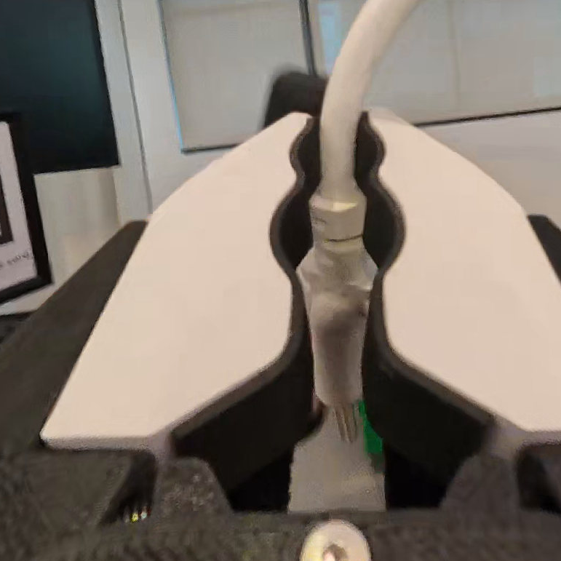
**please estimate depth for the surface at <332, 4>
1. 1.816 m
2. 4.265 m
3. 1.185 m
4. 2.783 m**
4.

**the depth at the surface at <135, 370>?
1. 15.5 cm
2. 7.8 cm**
2.

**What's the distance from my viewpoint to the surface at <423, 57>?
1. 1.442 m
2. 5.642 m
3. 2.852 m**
3.

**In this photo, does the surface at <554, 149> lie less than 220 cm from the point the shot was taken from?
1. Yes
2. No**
2.

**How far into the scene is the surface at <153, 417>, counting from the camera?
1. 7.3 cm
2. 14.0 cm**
1.

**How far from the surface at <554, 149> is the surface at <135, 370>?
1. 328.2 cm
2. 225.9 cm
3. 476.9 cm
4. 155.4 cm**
1.

